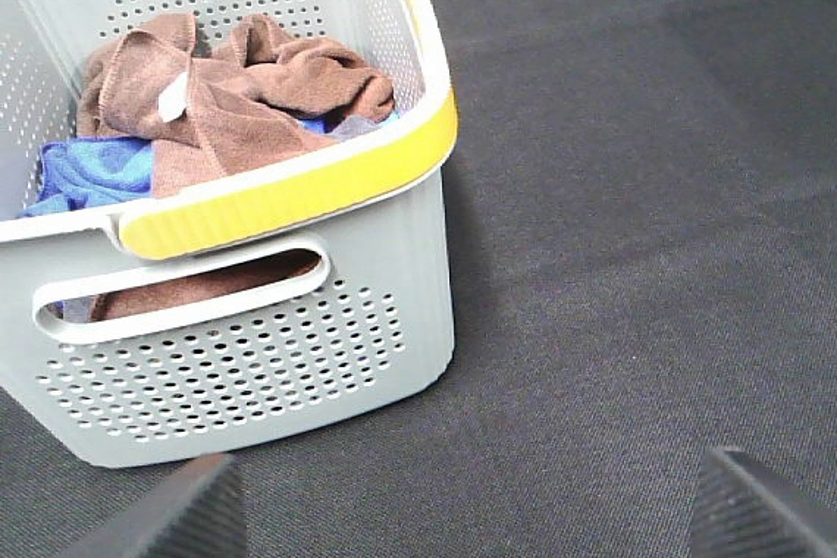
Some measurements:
Q: Measure the sideways offset of the bunched brown towel at 237,116 from the jaws.
A: 12.9 cm to the left.
Q: What's the remaining forward stroke to the bunched brown towel at 237,116?
A: Approximately 33.9 cm.
